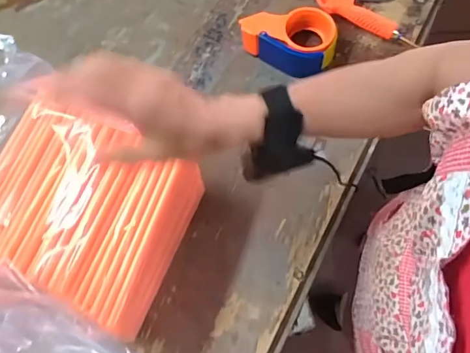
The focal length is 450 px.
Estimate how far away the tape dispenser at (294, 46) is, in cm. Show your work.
Edge pixels: (241, 39), (337, 39)
Real size ≈ 14.9 cm
Size in pixels = 337 − 241 = 96 px
Depth = focal length × real size ÷ size in pixels = 450 × 14.9 ÷ 96 = 69.8 cm
